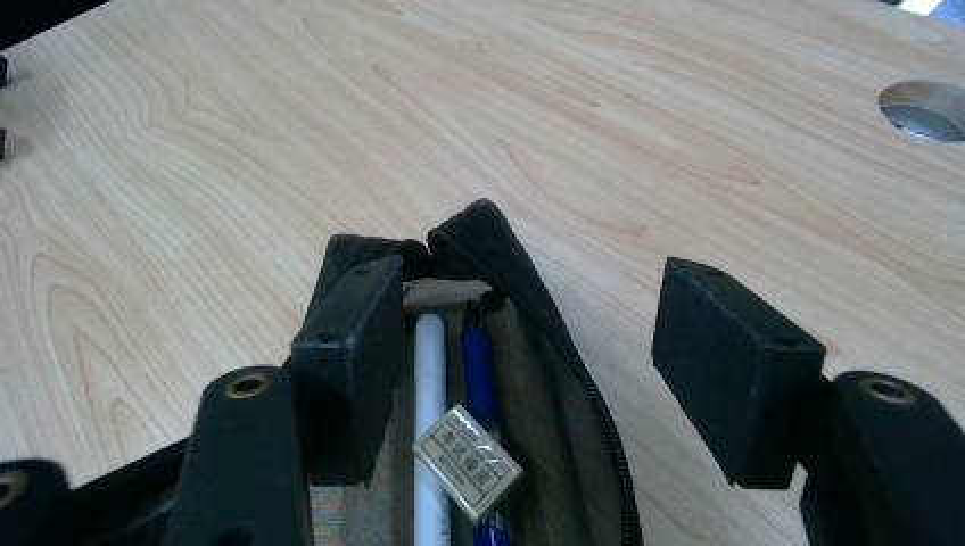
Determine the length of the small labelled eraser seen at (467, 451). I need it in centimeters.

It comes to about 3.4 cm.

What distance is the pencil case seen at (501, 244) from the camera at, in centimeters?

The depth is 16.5 cm.

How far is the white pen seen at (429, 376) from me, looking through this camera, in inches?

Roughly 7.8 in from the viewpoint.

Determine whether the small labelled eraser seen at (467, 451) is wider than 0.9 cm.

yes

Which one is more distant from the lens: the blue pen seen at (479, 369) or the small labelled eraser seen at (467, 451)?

That's the blue pen.

